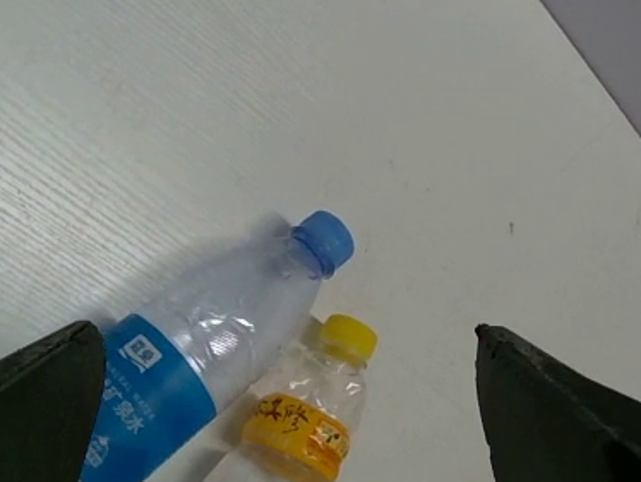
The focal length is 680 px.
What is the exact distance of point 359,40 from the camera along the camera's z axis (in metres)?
0.425

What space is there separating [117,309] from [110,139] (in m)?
0.084

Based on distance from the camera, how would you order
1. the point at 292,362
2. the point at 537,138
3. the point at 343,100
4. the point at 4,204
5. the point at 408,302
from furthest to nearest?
the point at 537,138 > the point at 408,302 > the point at 343,100 > the point at 292,362 > the point at 4,204

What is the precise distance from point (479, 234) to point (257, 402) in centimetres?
20.7

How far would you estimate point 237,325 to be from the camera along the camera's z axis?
0.313 meters

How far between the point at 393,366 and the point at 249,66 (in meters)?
0.207

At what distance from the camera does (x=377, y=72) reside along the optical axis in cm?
43.4

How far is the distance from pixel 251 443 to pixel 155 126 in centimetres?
17.1

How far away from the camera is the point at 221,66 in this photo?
0.370 metres

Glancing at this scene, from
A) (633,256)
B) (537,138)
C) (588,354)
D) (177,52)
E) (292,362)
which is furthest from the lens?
(633,256)

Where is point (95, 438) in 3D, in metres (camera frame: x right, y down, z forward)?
(-0.091, 0.079, 0.266)

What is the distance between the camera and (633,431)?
0.278 ft

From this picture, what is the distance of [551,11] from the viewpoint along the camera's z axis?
536 millimetres

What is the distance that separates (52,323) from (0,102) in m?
0.104

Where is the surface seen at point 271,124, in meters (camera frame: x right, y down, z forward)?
(-0.028, -0.066, 0.387)

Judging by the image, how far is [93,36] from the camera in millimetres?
330

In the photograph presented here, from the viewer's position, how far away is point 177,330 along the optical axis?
297mm

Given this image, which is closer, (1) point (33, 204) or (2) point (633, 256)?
(1) point (33, 204)

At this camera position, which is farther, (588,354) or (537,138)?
(588,354)

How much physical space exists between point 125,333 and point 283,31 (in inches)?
7.89

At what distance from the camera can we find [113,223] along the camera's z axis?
1.092ft

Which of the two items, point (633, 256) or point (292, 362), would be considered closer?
point (292, 362)

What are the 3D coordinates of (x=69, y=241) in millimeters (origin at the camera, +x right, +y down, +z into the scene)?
(-120, 0, 320)
